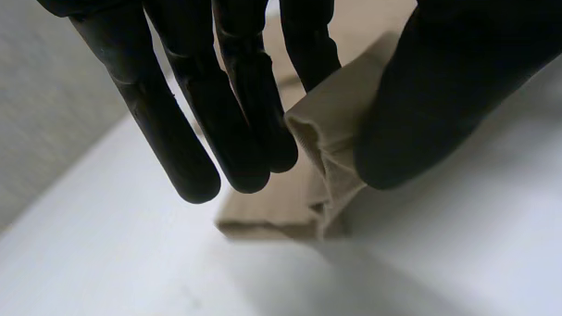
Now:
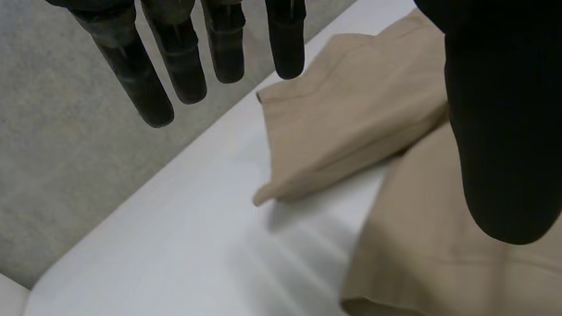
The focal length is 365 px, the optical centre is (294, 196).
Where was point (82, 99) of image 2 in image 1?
[12, 85]
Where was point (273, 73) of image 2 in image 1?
hidden
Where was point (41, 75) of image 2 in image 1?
out of view
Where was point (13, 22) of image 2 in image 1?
out of view
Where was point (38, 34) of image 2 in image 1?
out of view
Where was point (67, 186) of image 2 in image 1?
[4, 169]
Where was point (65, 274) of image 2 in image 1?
[11, 249]
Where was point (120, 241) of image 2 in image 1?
[62, 214]
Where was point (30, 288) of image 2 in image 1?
out of view
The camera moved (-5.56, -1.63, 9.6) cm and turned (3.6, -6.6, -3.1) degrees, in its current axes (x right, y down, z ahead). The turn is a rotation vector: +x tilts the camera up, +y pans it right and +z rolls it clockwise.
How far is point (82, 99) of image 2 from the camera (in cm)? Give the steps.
Match in image 1: (12, 85)
Lens distortion: small
With the camera's turn undone = (12, 85) rotated by (-3.6, 6.6, 3.1) degrees = (83, 104)
Parallax in y = 104 - 99 = 5 px, too small to triangulate
Depth by eye ~ 60.2 cm
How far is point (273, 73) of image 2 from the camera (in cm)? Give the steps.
Match in image 1: hidden, so can't triangulate
Depth by eye ~ 72.7 cm
